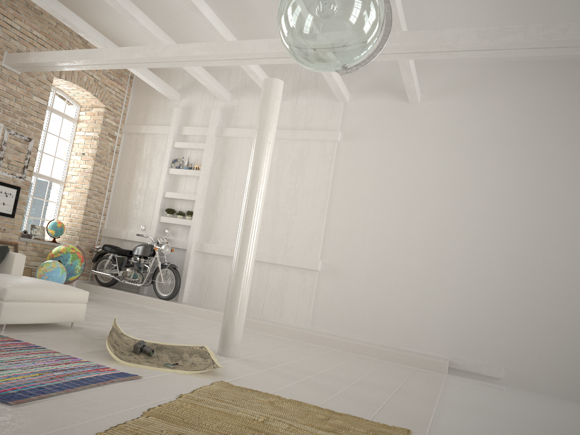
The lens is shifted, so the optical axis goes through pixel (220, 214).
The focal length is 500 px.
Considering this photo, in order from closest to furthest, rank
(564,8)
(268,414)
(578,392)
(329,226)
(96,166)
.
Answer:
(268,414) → (564,8) → (578,392) → (329,226) → (96,166)

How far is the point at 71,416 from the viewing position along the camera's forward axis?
8.84ft

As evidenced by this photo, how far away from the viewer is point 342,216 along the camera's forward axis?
8.45 m

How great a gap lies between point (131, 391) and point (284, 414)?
3.44 ft

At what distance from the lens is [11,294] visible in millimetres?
4615

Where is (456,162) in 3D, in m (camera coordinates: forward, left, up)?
(7.83, -3.66, 0.82)

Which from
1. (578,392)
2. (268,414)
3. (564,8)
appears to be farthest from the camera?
(578,392)

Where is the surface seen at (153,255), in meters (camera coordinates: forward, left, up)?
(9.44, 1.25, -0.75)

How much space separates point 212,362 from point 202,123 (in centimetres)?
615

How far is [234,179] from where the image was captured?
30.9 feet

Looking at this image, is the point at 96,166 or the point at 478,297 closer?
the point at 478,297

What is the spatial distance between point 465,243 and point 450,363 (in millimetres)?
1774

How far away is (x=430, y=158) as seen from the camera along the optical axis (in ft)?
26.3

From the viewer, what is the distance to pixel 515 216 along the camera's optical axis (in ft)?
24.1

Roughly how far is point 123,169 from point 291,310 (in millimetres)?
4620

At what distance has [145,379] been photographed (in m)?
3.78

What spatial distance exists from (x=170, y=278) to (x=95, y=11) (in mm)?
4782

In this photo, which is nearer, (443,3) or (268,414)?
(268,414)

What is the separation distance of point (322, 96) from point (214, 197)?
2.67m

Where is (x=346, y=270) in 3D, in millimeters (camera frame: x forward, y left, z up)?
(8274, -2073, -910)

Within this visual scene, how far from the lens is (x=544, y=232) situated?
7167 millimetres

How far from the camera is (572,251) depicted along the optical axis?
6.98 m

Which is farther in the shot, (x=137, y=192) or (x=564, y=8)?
(x=137, y=192)
